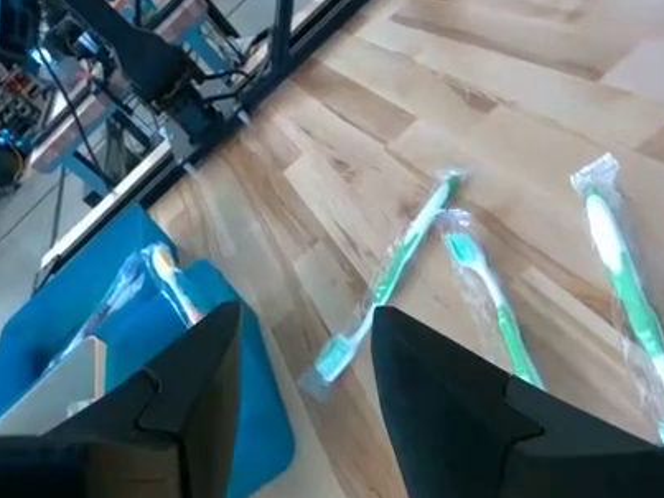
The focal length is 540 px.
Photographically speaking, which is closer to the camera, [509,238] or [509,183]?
[509,238]

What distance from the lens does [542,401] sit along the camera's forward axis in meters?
0.070

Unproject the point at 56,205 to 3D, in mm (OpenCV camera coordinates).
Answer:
(-2378, -378, 4348)

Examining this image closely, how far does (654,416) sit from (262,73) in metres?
0.644

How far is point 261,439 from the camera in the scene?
1.082ft

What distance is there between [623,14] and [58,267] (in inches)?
30.94

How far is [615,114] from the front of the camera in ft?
1.253

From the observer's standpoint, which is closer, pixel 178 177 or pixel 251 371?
pixel 251 371

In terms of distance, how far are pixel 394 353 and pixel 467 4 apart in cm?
57.8

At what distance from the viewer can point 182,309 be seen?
17.37 inches

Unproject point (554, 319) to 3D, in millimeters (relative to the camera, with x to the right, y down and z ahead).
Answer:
(124, 39, 319)

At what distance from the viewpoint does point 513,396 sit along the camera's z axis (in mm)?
71

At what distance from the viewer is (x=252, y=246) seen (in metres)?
0.547

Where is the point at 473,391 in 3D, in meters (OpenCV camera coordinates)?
(0.018, 0.019, 0.073)

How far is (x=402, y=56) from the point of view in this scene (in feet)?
1.969

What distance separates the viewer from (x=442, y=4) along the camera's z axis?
0.620m

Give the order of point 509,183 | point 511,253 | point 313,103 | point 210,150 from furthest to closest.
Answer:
point 210,150 → point 313,103 → point 509,183 → point 511,253

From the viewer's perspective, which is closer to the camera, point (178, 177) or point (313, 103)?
point (313, 103)

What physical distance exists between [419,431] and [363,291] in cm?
33.1

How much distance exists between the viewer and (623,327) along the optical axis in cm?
29.5

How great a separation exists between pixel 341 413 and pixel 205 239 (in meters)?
0.322

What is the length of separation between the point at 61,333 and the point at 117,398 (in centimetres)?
69.7

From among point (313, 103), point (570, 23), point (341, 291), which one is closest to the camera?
point (341, 291)
